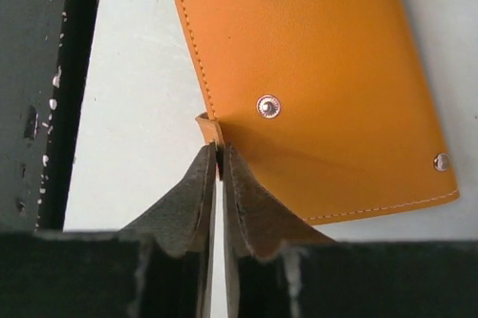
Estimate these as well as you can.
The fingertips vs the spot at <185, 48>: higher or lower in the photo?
lower
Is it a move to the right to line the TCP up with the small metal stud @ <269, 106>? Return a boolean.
true
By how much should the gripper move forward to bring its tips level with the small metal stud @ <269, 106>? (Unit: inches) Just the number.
0.6
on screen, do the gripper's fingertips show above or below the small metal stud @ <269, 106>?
below
